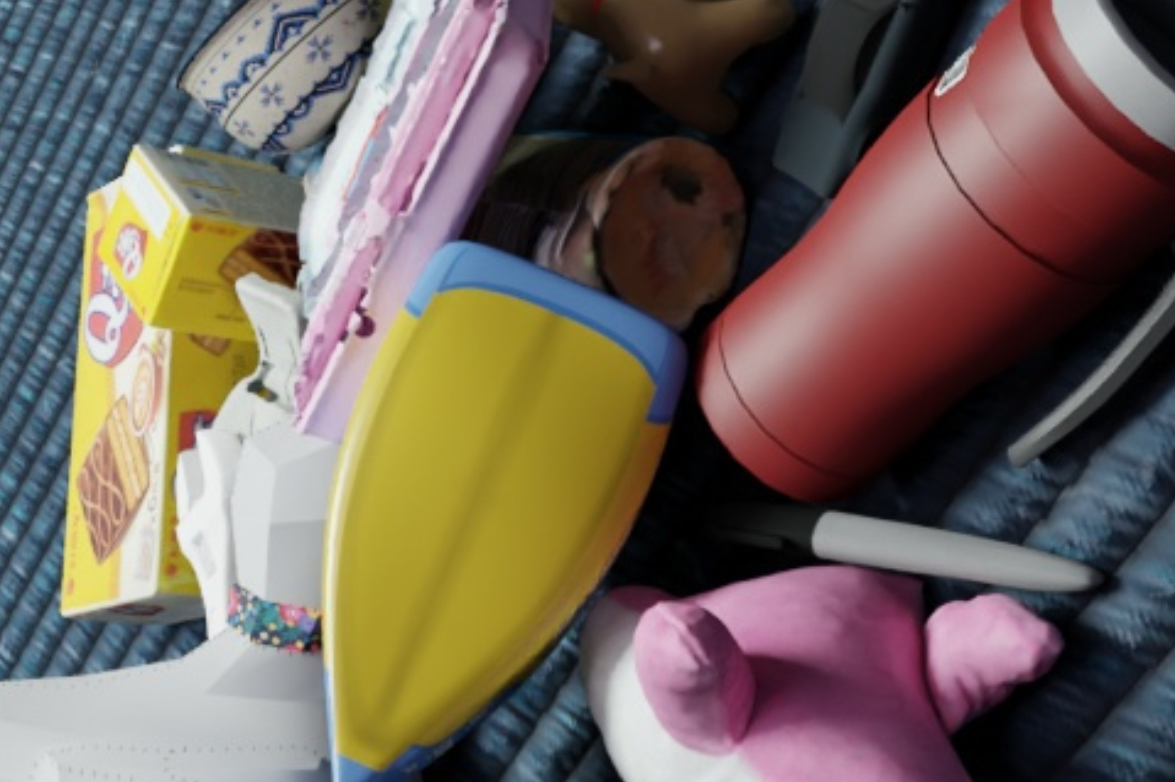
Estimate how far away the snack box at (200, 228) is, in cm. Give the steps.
Edges: (99, 230), (293, 230)
Physical size across the line of sight ~ 9.3 cm
Size in the image = 293 - 99 = 194 px
Focal length ~ 2250 px
Distance from the camera = focal length * physical size / size in the image = 2250 * 9.3 / 194 = 107.9 cm
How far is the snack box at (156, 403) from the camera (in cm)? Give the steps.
Edges: (198, 150), (158, 621)
Physical size across the line of sight ~ 24.4 cm
Size in the image = sqrt((198 - 158)**2 + (621 - 150)**2) = 473 px
Distance from the camera = focal length * physical size / size in the image = 2250 * 24.4 / 473 = 116.1 cm
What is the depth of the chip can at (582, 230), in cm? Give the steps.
Edges: (501, 155), (742, 259)
Physical size across the line of sight ~ 10.8 cm
Size in the image = sqrt((742 - 501)**2 + (259 - 155)**2) = 262 px
Distance from the camera = focal length * physical size / size in the image = 2250 * 10.8 / 262 = 92.7 cm
